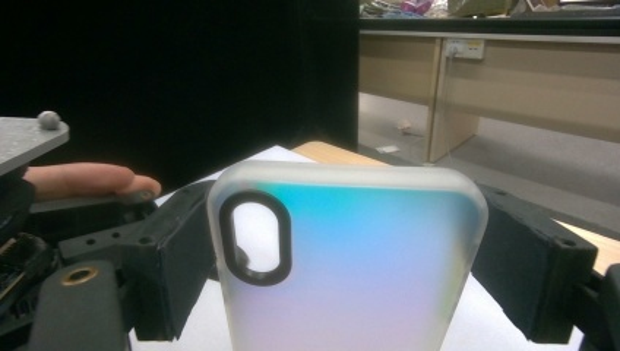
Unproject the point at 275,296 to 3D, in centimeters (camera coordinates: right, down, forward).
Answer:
(-1.0, 3.3, 8.8)

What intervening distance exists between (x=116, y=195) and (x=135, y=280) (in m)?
0.110

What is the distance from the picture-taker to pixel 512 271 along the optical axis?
0.265 feet

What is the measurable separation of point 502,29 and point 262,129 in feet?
3.231

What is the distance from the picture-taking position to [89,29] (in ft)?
2.690

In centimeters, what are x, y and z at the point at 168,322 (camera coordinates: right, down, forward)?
(-3.2, 3.4, 7.3)

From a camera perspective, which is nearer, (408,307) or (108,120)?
(408,307)

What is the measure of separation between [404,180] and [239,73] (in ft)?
4.373

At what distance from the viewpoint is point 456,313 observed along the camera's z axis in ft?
0.904

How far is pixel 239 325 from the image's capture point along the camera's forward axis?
0.309ft

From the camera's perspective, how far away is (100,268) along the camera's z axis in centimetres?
6.4

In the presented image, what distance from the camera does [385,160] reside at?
1929mm

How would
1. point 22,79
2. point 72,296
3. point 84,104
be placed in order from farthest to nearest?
point 84,104
point 22,79
point 72,296

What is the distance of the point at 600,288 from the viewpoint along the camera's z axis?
6.7 centimetres

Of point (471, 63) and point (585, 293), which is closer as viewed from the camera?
point (585, 293)

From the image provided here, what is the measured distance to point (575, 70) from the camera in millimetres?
1243

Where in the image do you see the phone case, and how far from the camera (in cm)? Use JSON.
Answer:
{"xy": [348, 256], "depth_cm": 8.1}

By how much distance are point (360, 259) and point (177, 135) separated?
44.99 inches
